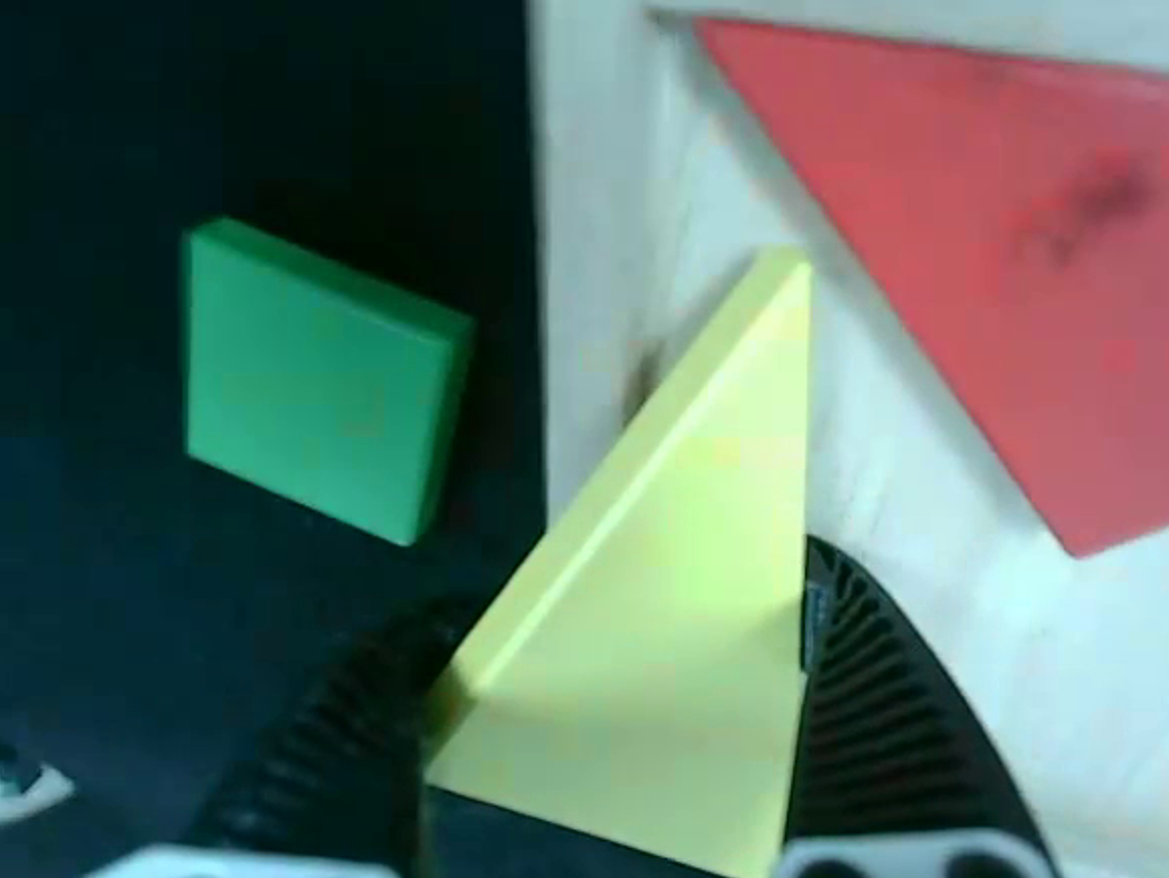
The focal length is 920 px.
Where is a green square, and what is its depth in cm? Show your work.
Location: (318, 379)
Endpoints: (184, 327), (451, 438)
Span in pixels = sqrt((451 - 184)^2 + (438 - 327)^2) = 289 px
Real span ≈ 3.6 cm
Depth = focal length * real span / span in pixels = 920 * 3.6 / 289 = 11.5 cm
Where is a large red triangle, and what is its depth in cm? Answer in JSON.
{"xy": [1068, 290], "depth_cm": 9.0}
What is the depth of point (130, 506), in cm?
15.1
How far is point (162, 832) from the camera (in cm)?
21.0
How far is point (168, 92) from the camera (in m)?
0.111
